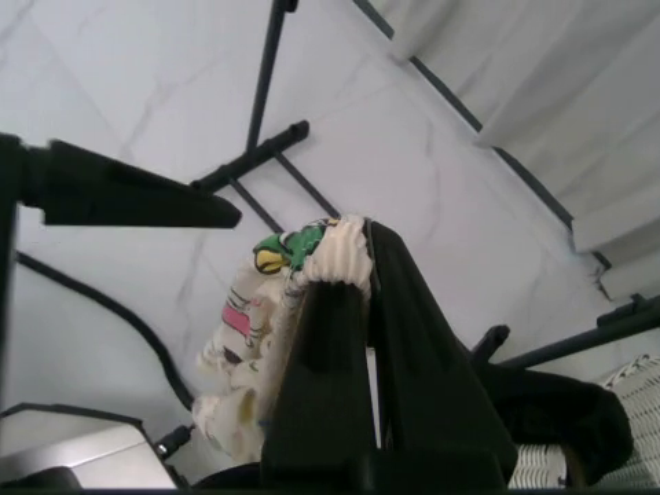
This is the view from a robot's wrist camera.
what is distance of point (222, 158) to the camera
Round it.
1.10 m
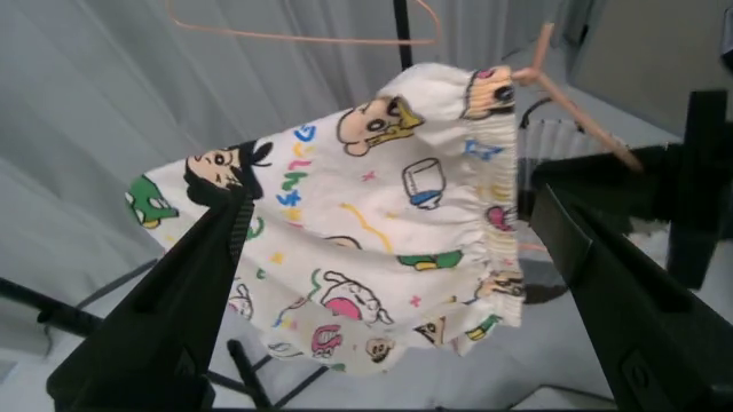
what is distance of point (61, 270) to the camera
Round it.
1.30 m
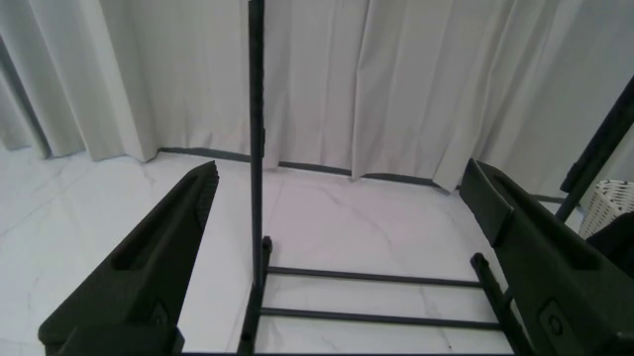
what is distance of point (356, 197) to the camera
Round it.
1.35 m
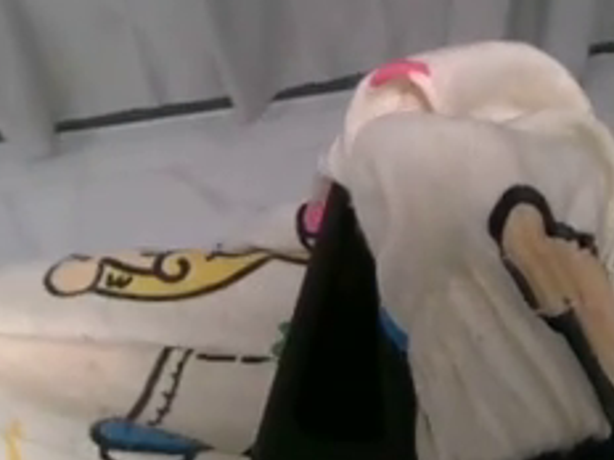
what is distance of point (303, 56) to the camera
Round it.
1.50 m
